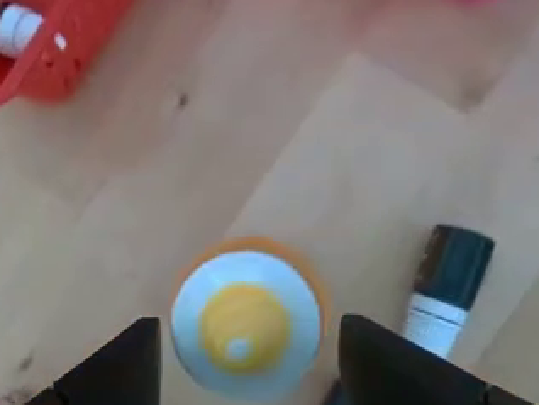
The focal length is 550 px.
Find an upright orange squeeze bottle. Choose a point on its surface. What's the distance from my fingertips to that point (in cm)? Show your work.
Where the fingertips would meet: at (246, 335), depth ≈ 11.0 cm
Upright orange squeeze bottle: at (244, 324), depth ≈ 9.3 cm
Forward = object depth - fingertip depth = 9.3 - 11.0 = -1.7 cm
Right of the fingertips ≈ -0.2 cm
Down from the fingertips ≈ -0.5 cm
Straight-line distance = √(forward² + right² + down²) = √((-1.7)² + (-0.2)² + (-0.5)²) = 1.8 cm
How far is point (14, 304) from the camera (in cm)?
20.1
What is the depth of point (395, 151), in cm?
18.8
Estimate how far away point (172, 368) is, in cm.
19.3
